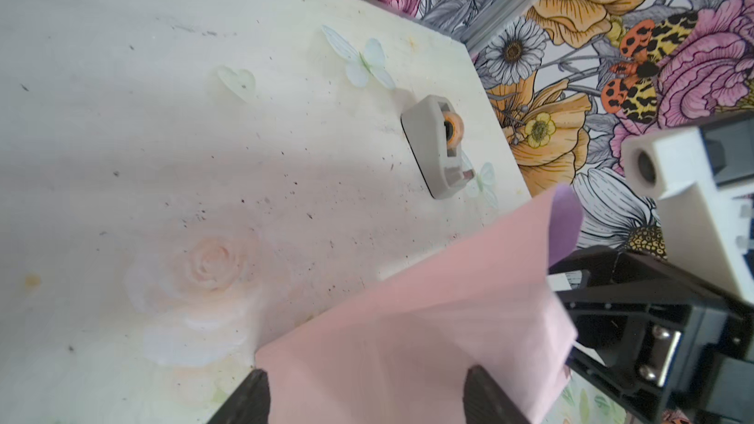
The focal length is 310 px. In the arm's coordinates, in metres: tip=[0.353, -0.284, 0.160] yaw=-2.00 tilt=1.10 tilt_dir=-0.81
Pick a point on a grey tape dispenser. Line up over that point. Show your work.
Grey tape dispenser: at (436, 149)
Spot straight below the gripper: (229, 394)
Error right in the picture ≈ 0.187 m
Error up in the picture ≈ 0.247 m
Picture right, in the arm's axes = (cos(yaw), sin(yaw)) = (cos(-2.00), sin(-2.00)) = (-0.416, -0.909)
Picture up, in the arm's axes = (-sin(yaw), cos(yaw)) = (0.909, -0.416)
Move = error right × picture right + error up × picture up = 0.187 × (-0.416, -0.909) + 0.247 × (0.909, -0.416) = (0.147, -0.273) m
Goal = tip + move = (0.353, -0.284) + (0.147, -0.273) = (0.500, -0.557) m
Length of the move = √(0.147² + (-0.273)²) = 0.310 m
Lined up to begin with (within 0.02 m)? 0.310 ≥ 0.02, so no
